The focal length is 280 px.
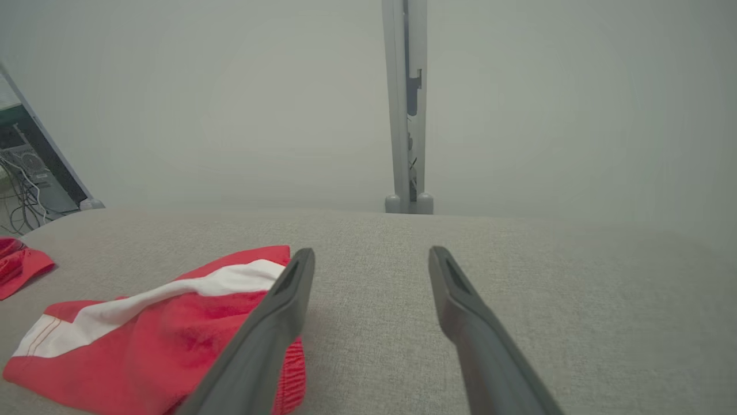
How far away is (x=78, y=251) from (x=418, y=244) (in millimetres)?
470

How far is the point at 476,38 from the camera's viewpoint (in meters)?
0.479

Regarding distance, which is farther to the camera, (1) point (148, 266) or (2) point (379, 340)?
(1) point (148, 266)

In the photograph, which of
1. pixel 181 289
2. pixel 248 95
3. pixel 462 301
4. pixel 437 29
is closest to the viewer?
pixel 462 301

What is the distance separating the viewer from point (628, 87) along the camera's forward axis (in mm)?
465

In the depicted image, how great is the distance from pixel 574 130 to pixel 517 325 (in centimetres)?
47.7

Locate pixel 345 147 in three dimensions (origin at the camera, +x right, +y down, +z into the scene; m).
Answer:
(-0.054, -0.184, 0.635)

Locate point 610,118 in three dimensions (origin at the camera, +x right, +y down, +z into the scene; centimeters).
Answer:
(43.8, -20.1, 49.8)

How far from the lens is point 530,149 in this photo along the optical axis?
1.837 ft

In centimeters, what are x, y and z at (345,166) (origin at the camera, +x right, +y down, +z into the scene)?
(-5.6, -14.6, 66.0)

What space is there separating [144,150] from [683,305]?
3.405ft

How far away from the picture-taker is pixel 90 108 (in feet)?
2.258

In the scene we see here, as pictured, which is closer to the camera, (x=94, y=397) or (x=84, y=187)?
(x=94, y=397)

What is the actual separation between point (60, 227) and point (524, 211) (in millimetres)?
904

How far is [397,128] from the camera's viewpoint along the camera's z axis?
59.4 centimetres

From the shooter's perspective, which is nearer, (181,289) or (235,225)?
(181,289)

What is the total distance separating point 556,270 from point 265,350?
0.974ft

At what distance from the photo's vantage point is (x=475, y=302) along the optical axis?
0.262 ft

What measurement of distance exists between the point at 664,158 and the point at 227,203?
0.991m

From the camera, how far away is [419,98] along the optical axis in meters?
0.556

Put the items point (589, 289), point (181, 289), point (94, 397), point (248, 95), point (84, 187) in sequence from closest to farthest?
1. point (181, 289)
2. point (94, 397)
3. point (589, 289)
4. point (248, 95)
5. point (84, 187)

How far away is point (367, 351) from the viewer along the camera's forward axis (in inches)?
8.65

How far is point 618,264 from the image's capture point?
0.277 metres
